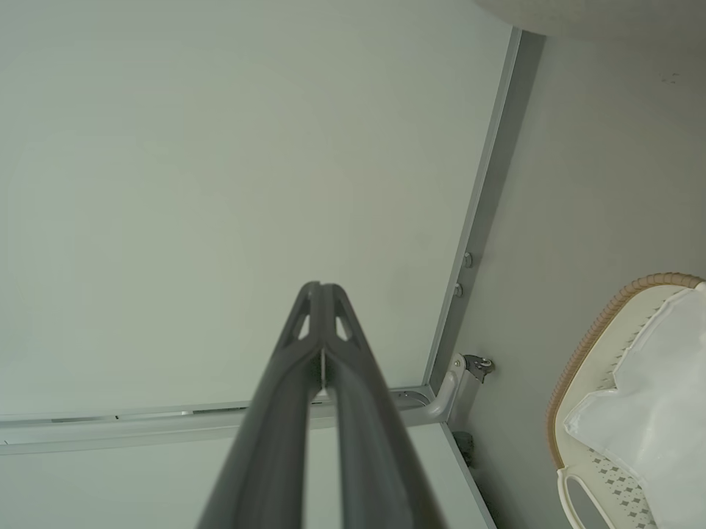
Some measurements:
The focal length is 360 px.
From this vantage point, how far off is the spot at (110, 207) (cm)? The spot at (110, 207) sits about 62.3 cm away.
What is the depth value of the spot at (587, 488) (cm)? Estimated at 45.0 cm.
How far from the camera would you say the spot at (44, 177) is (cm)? It's 56.9 cm away.
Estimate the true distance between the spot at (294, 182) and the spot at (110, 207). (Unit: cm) ~34.8 cm
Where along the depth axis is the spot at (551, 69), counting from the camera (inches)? It's about 26.2 in away.
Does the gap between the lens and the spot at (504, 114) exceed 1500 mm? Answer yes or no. no
